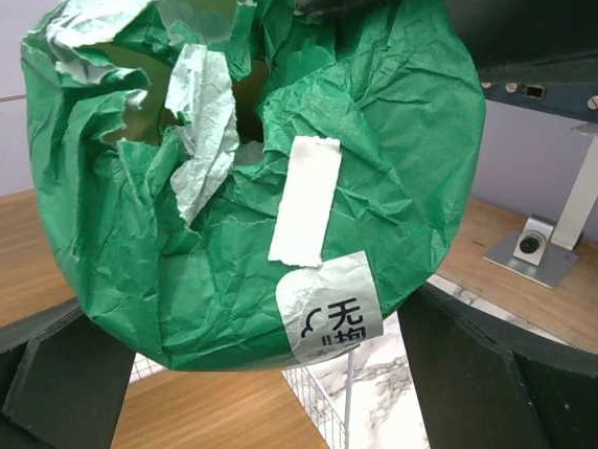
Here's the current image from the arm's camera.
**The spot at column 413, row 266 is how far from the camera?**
About 8.7 centimeters

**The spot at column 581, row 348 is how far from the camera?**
About 47.3 centimeters

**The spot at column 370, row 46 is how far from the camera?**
About 8.4 centimeters

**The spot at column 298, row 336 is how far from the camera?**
About 8.5 centimeters

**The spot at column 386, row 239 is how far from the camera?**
About 8.4 centimeters

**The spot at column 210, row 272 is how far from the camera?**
About 8.4 centimeters

